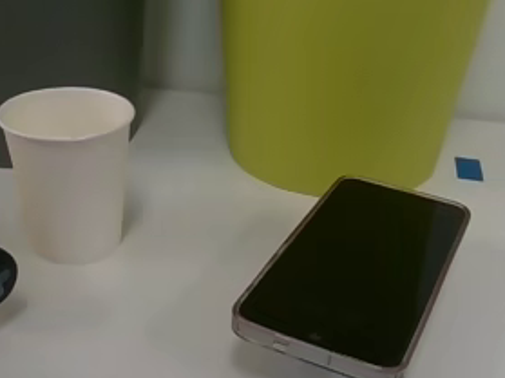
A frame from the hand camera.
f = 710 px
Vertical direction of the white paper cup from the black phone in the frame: up
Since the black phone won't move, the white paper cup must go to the right in the image to meet it.
